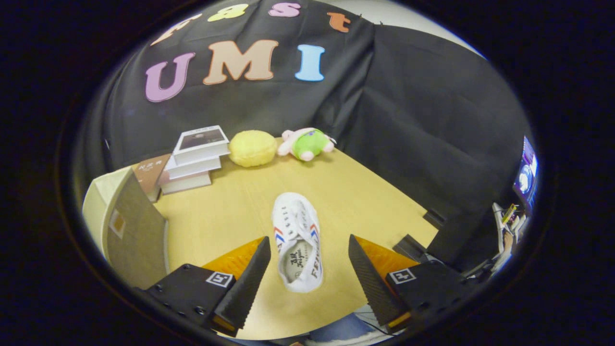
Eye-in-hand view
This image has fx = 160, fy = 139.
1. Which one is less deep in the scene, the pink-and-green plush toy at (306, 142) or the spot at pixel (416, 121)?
The pink-and-green plush toy at (306, 142) is closer.
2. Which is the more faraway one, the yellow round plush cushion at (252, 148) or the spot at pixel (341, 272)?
It's the yellow round plush cushion at (252, 148).
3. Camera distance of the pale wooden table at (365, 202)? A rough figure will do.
42 cm from the camera.
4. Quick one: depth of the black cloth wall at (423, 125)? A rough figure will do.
The black cloth wall at (423, 125) sits about 73 cm away.
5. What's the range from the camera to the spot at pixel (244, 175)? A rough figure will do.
Around 47 cm.
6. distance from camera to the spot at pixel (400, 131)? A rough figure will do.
Roughly 87 cm from the viewpoint.
